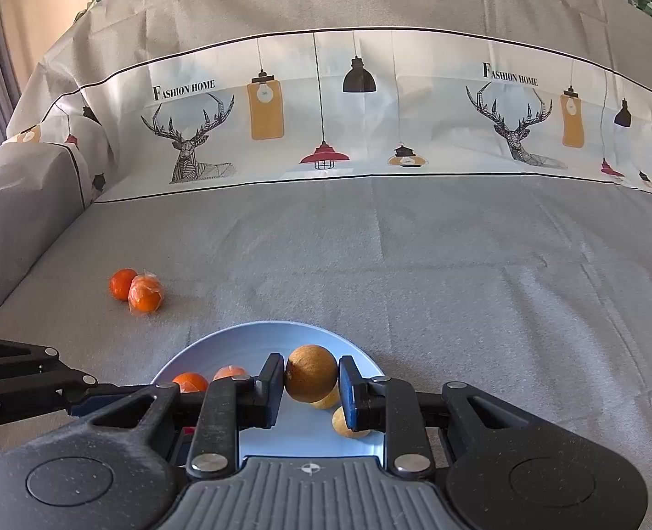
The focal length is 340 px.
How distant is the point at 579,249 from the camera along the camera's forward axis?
364mm

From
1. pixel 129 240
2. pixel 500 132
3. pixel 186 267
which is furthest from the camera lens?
pixel 500 132

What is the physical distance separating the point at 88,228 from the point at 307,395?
0.537 meters

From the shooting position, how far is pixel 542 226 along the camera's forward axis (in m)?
0.402

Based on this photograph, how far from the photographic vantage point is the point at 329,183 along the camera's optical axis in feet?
1.667

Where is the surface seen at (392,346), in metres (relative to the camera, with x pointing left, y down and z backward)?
(-0.059, 0.071, -0.292)

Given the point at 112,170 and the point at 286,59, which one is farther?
the point at 112,170

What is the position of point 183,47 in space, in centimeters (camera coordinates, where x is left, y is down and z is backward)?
(25.9, -41.2, -51.0)

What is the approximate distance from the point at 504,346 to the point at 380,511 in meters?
0.283

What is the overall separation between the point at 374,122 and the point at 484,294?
0.380m

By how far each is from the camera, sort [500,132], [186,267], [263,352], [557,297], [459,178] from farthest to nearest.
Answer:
[500,132] → [459,178] → [186,267] → [557,297] → [263,352]

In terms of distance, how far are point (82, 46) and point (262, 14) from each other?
39.5 cm

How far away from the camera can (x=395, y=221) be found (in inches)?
16.70

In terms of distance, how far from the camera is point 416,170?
0.519m

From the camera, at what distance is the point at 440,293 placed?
13.08 inches

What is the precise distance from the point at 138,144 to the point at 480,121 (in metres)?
0.666

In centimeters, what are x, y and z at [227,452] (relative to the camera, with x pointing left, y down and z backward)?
(1.9, 3.7, -5.8)

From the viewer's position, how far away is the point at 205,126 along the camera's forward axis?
0.586 m

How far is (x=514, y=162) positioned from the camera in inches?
20.74

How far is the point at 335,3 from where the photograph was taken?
475 mm

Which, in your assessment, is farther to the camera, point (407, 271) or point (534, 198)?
point (534, 198)

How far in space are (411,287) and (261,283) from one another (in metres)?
0.157

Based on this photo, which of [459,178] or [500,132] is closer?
[459,178]
